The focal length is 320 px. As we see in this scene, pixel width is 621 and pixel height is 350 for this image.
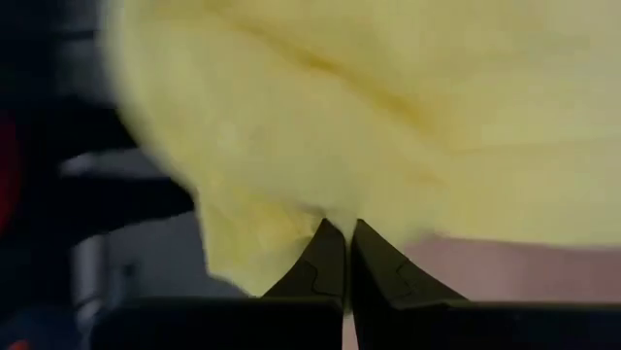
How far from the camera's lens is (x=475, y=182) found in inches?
7.55

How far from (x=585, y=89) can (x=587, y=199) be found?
60 mm

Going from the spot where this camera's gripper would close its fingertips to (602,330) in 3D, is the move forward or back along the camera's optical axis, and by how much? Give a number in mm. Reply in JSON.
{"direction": "back", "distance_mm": 73}

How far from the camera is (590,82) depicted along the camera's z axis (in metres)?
0.171

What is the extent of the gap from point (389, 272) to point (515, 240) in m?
0.160

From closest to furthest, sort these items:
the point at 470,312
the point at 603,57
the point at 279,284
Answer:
1. the point at 470,312
2. the point at 279,284
3. the point at 603,57

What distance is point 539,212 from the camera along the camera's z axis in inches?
7.14

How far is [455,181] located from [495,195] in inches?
0.97

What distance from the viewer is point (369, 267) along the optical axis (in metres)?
0.073

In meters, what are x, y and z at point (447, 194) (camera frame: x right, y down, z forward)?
(0.083, 0.011, 0.193)

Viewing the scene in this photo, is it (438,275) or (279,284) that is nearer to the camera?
(279,284)

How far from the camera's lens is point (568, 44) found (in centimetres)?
17.1

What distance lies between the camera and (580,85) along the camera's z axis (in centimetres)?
17.2

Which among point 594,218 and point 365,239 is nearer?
point 365,239

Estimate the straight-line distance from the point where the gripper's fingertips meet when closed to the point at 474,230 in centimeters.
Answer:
12.5

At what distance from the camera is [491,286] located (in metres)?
0.197

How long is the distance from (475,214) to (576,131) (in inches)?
2.76

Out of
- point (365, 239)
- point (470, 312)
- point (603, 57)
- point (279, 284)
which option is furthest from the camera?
point (603, 57)

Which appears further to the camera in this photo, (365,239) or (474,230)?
(474,230)

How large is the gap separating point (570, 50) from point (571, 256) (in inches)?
4.49

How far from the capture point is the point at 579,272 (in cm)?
17.6

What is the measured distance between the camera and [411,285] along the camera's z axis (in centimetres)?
6.3

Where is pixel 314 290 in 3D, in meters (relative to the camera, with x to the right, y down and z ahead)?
(0.000, 0.022, 0.061)

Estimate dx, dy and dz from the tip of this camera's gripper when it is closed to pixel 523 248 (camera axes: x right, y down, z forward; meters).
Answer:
(0.115, 0.024, 0.078)

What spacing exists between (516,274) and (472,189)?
58 millimetres

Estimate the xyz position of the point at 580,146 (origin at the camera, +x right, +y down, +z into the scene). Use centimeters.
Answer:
(15.0, -1.7, 17.4)

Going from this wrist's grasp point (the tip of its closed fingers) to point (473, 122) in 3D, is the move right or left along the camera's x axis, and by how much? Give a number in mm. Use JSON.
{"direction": "right", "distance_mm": 86}
